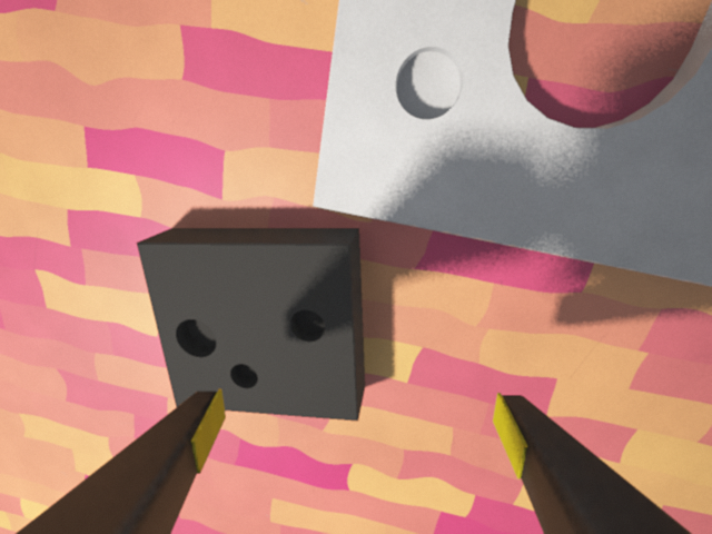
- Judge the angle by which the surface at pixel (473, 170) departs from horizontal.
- 0°.
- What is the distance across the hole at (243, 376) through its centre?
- 1.0 centimetres.
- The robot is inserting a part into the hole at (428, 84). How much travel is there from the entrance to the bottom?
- 0.7 centimetres.
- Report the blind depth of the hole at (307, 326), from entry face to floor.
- 0.6 centimetres.
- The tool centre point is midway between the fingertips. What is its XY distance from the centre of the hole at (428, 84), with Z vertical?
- 8.2 centimetres.
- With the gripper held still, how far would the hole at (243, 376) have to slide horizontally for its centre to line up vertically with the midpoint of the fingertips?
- 4.5 centimetres.
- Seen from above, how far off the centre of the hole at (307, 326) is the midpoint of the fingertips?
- 2.2 centimetres.
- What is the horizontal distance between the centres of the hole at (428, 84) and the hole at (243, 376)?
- 10.8 centimetres.
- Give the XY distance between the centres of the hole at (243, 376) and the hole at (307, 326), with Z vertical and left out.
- 3.2 centimetres.
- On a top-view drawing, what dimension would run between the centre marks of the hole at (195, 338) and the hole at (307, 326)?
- 4.0 centimetres.
